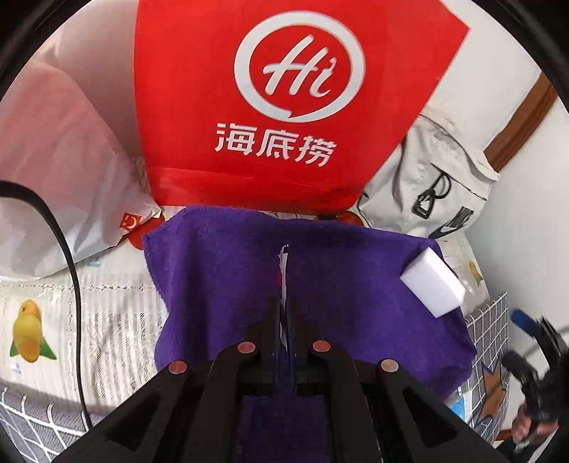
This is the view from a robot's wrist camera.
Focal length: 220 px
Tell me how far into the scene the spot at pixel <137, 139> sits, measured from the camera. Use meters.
0.15 m from the camera.

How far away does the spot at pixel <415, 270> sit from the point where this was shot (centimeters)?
The depth is 23 cm.

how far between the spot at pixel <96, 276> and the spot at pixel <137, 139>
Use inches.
Just about 5 in.

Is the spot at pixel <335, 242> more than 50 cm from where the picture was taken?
no

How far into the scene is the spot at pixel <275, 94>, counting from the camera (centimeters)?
The depth is 13 cm.

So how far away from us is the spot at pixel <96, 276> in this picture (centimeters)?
Looks like 14 cm.

